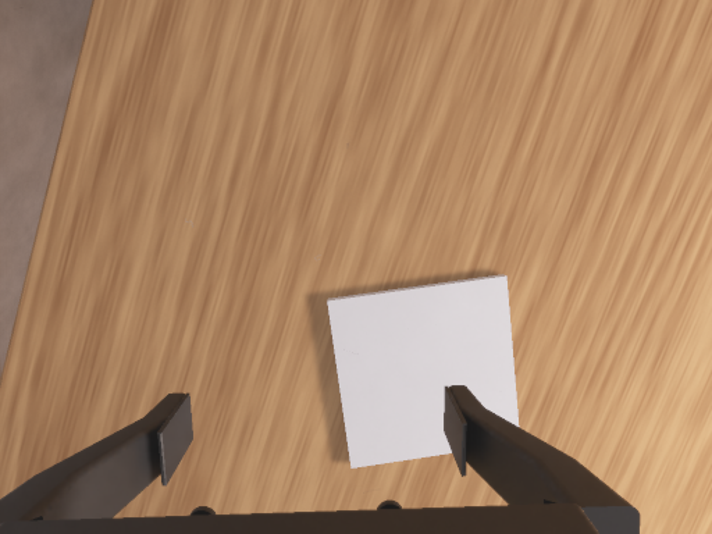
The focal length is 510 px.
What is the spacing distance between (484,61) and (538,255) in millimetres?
103

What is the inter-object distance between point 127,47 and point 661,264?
295 millimetres

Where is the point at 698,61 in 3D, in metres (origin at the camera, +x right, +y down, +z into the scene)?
(0.175, -0.105, 0.259)

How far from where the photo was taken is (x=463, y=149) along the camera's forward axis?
259 millimetres

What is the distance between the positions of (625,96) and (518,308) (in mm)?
121

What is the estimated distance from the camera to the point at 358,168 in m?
0.257

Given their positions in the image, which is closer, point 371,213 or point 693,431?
point 371,213

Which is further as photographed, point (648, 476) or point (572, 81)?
point (648, 476)

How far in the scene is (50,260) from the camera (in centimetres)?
25.6

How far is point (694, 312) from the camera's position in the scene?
0.280 m

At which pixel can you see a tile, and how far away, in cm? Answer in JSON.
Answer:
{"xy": [416, 360], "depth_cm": 26.9}

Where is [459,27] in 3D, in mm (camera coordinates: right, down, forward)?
(51, -118, 249)

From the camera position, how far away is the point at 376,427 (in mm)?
274

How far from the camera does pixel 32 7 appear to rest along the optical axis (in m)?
0.655

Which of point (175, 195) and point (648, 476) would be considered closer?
point (175, 195)

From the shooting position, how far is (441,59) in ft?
0.825

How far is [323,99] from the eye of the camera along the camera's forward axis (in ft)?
0.824

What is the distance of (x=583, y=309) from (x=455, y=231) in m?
0.084
